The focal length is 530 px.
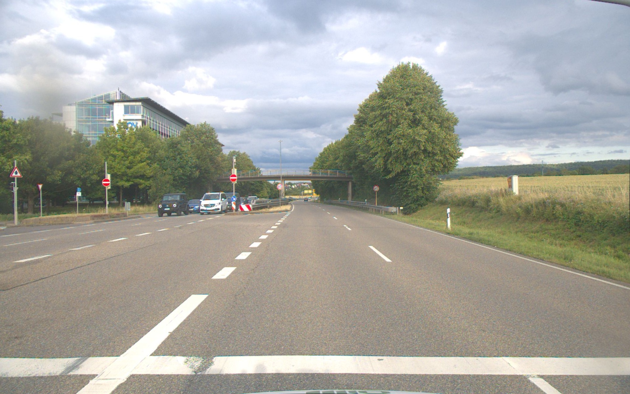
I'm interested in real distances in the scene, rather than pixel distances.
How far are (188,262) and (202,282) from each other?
2.86m

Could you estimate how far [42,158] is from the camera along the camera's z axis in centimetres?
5530

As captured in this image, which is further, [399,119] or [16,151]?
[16,151]

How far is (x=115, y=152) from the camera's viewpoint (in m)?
76.6

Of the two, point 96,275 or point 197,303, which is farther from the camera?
point 96,275

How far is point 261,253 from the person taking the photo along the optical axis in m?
14.1

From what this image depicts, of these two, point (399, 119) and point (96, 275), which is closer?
point (96, 275)

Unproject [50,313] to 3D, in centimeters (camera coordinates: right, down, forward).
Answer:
(-353, 149, 695)

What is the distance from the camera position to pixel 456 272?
10890 mm

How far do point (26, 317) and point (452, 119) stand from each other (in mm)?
46081

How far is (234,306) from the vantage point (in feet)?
24.1

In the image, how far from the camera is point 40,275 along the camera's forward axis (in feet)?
33.4

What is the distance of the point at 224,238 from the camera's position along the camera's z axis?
18913mm

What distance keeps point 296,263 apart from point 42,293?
17.3ft

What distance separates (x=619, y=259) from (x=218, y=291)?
36.6 ft

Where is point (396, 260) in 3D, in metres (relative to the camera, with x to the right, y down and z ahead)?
(1.87, 1.55, 12.93)

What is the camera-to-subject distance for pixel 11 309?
716 cm

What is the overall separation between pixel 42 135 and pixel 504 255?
54.9 meters

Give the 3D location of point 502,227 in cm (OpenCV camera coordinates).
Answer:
(906, 159, 2637)

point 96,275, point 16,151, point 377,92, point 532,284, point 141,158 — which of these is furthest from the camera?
point 141,158

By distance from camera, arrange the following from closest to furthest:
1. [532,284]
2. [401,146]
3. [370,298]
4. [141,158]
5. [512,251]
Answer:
[370,298]
[532,284]
[512,251]
[401,146]
[141,158]

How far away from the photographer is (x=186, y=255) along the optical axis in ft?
44.9

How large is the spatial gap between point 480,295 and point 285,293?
10.1 ft
